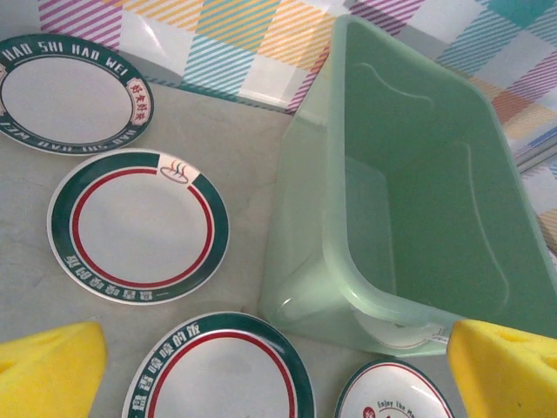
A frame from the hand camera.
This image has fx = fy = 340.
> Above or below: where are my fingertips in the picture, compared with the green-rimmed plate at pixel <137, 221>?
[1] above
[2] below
2
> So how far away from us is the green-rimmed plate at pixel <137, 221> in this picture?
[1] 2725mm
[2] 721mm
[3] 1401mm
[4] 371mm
4
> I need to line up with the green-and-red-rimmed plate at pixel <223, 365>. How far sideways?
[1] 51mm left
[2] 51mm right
1
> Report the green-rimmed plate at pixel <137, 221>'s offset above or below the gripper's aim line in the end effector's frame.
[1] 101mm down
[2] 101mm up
1
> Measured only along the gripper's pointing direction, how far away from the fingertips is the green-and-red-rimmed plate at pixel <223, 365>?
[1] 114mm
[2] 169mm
2
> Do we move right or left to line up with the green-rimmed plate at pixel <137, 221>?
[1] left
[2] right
1
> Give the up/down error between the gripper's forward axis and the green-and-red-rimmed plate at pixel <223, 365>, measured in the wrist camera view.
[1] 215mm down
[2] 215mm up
1
